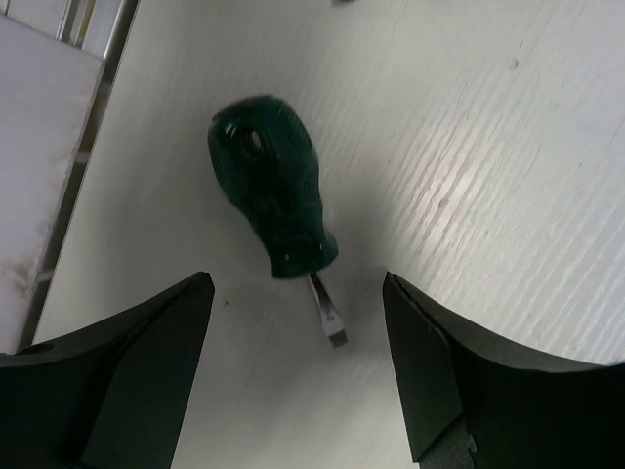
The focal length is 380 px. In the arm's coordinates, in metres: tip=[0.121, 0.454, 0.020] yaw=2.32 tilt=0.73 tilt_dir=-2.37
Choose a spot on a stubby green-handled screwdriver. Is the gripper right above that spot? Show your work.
Stubby green-handled screwdriver: at (264, 155)
Where the gripper would land: (297, 279)
Offset right in the image ≈ -0.007 m
Offset up in the image ≈ 0.046 m
Image right, in the arm's axes = (cos(yaw), sin(yaw)) = (cos(2.32), sin(2.32)) = (-0.681, 0.732)
Image up, in the arm's axes = (-sin(yaw), cos(yaw)) = (-0.732, -0.681)
Move = offset right × image right + offset up × image up = -0.007 × (-0.681, 0.732) + 0.046 × (-0.732, -0.681) = (-0.029, -0.036) m
Target = tip + move = (0.121, 0.454) + (-0.029, -0.036) = (0.092, 0.418) m
Distance to move = √((-0.029)² + (-0.036)²) = 0.046 m
Lined up (within 0.02 m)? 0.046 ≥ 0.02, so no
